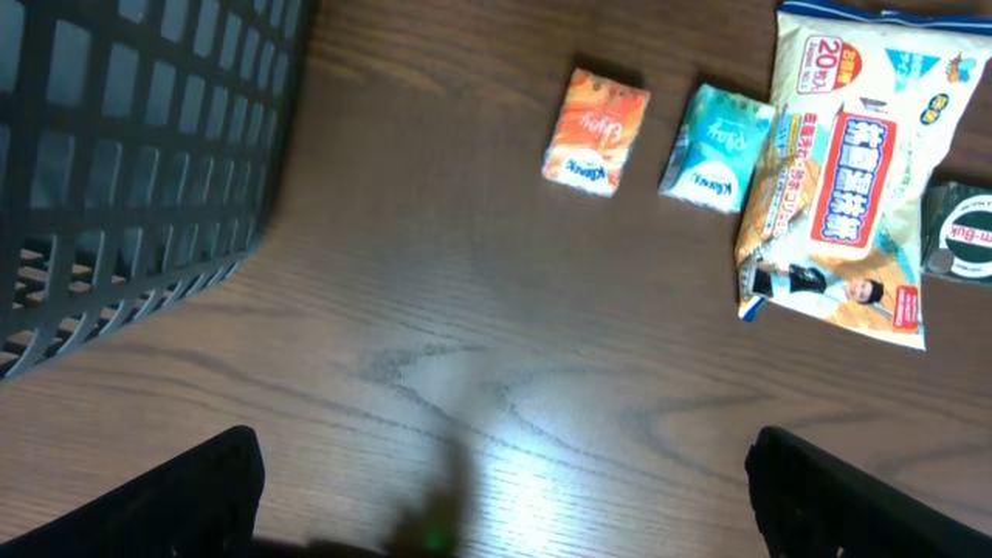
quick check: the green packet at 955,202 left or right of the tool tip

Right, as far as I can tell.

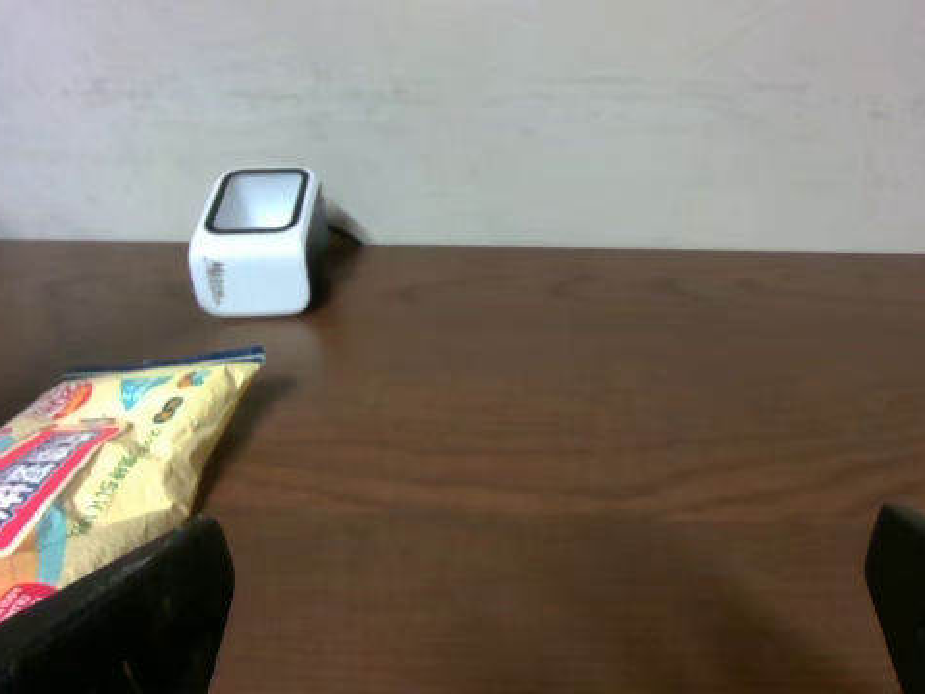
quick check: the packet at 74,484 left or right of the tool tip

Left, as far as I can tell.

